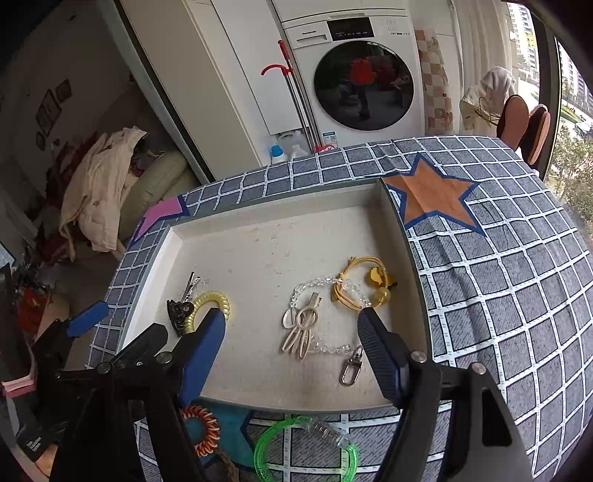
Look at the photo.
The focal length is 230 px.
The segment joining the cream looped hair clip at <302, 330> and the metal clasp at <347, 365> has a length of 4.6cm.
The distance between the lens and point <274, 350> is 17.6cm.
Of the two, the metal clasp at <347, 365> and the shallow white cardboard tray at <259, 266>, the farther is the shallow white cardboard tray.
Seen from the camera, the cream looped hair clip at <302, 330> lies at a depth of 17.6cm.
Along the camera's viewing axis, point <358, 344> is 15.9cm out.
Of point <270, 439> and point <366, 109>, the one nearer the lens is point <270, 439>.
